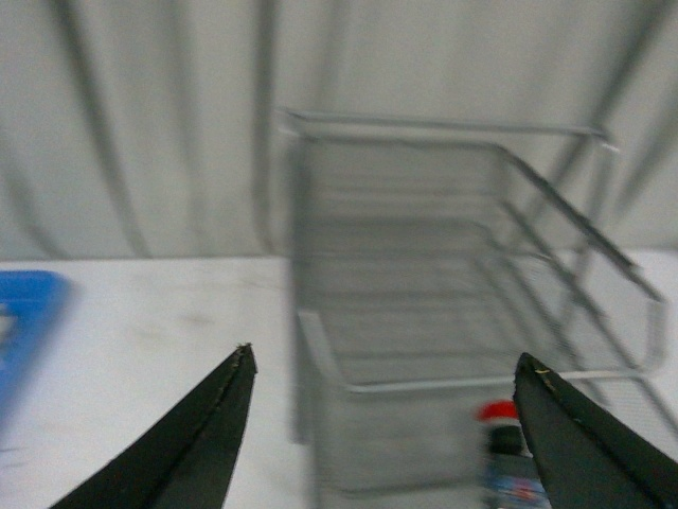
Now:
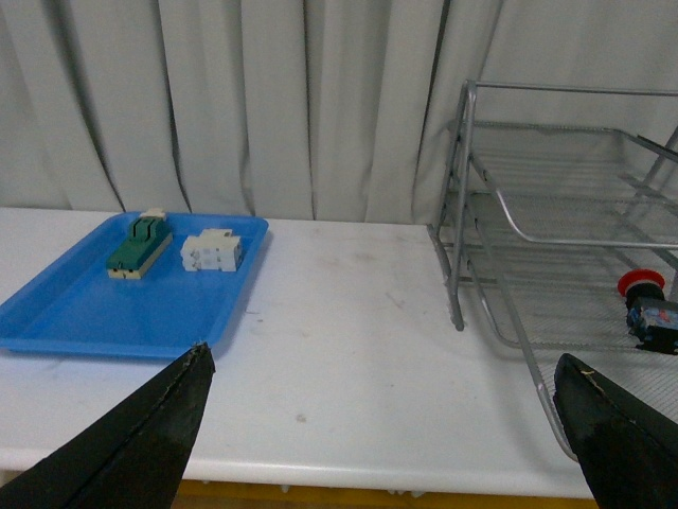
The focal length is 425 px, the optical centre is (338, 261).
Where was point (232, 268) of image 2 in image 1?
out of view
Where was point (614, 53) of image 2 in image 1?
[494, 56]
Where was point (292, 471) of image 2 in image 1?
out of view
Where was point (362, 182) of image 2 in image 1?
[193, 214]
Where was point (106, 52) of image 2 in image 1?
out of view
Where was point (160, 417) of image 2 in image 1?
on the gripper
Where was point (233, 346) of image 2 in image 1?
out of view
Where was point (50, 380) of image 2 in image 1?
out of view
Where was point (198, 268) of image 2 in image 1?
out of view
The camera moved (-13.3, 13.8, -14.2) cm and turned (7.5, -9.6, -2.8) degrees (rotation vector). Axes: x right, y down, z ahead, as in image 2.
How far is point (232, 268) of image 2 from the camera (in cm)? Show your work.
Same point in image 1: out of view, so can't triangulate
Estimated depth ≈ 59.5 cm
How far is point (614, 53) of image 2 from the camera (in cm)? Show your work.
Same point in image 1: (494, 56)
Lens distortion: small
With the camera's turn undone = (494, 56) rotated by (-7.5, 9.6, 2.8) degrees = (579, 117)
Disparity in y = 117 - 53 = 64 px
Pixels from centre = 117 - 261 = -144 px
Depth = (focal length × move down - pixels from centre × move ahead) / disparity = (425 × 13.8 - (-144) × (-14.2)) / 64 = (5865 - 2044.8) / 64 = 3820.2 / 64 = 59.7 cm
